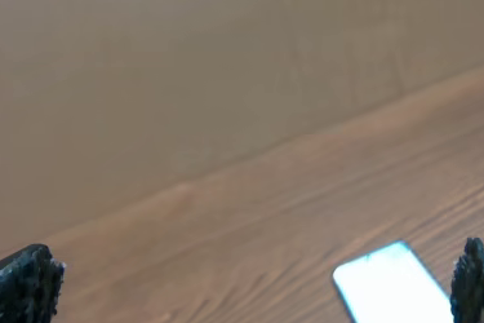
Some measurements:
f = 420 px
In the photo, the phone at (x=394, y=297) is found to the right of the gripper.
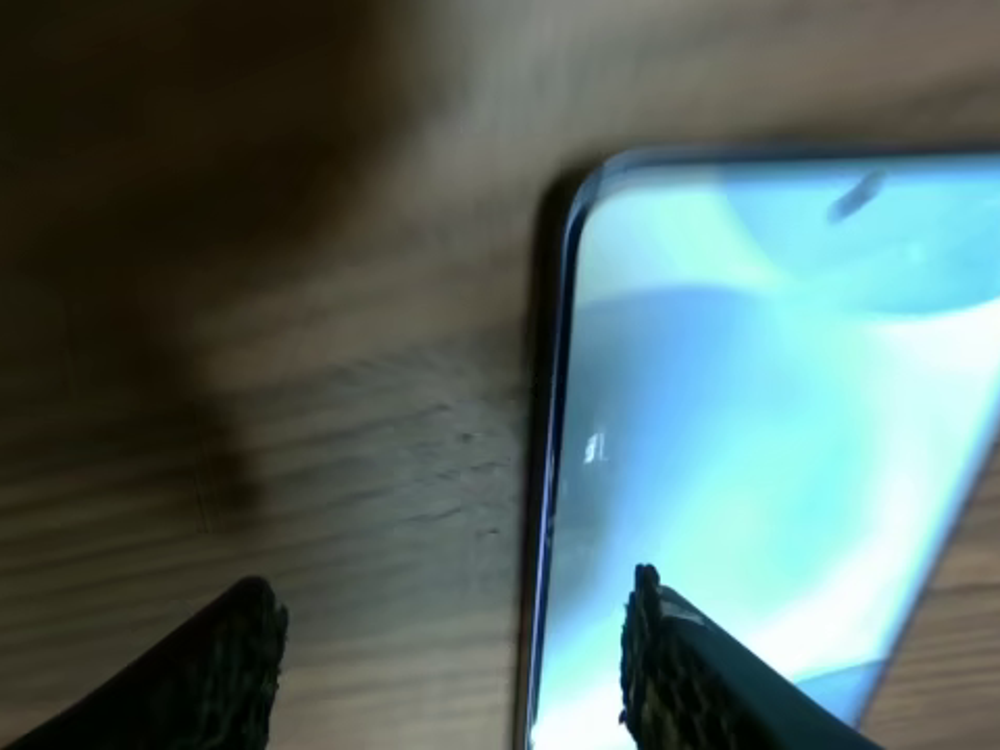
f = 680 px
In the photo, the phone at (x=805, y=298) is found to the right of the gripper.
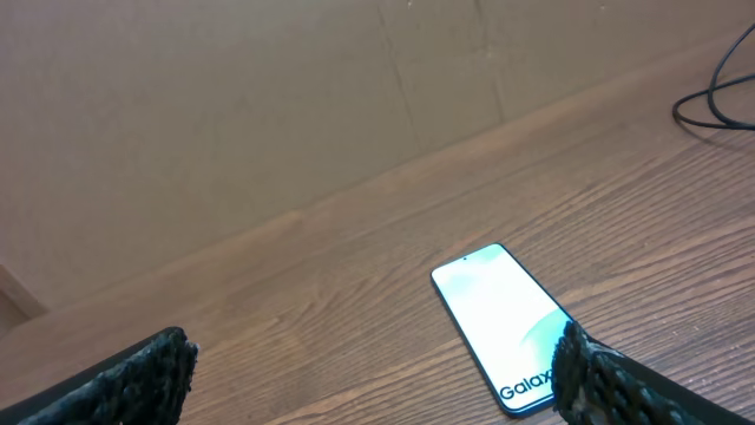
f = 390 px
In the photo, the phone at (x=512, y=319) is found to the right of the gripper.
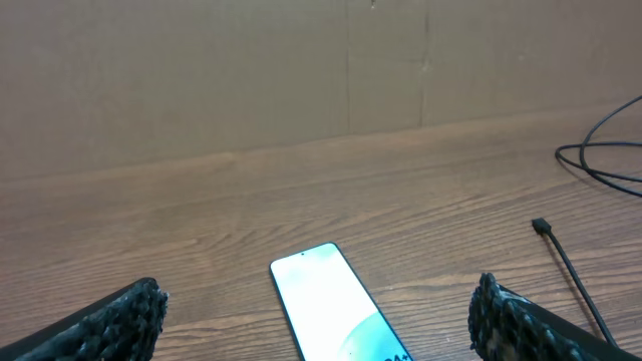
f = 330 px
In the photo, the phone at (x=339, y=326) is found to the right of the gripper.
